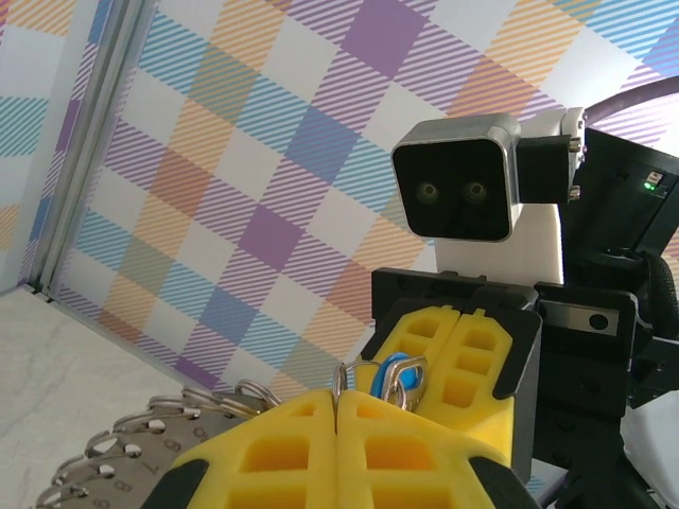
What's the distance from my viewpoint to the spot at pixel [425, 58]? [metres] 0.571 m
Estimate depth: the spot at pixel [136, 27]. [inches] 23.9 in
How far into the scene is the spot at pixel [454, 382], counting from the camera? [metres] 0.123 m
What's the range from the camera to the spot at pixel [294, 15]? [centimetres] 58.1 cm
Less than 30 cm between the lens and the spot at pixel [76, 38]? no
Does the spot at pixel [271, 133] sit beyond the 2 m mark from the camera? no
